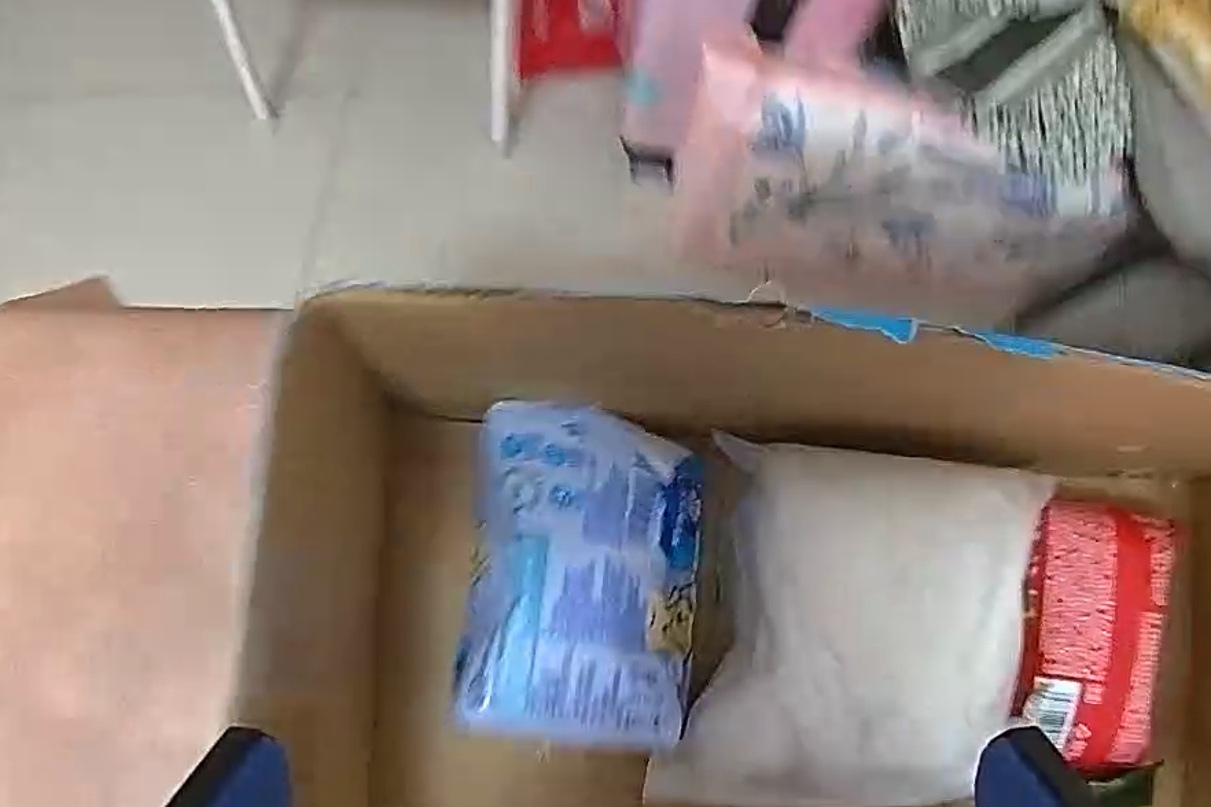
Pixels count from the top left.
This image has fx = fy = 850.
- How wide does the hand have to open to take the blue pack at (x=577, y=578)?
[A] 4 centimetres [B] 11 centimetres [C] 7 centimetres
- [C] 7 centimetres
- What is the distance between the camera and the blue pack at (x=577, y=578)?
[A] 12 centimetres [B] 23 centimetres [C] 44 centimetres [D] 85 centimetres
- [B] 23 centimetres
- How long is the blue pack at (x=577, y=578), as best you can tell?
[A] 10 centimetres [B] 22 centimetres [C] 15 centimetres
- [A] 10 centimetres
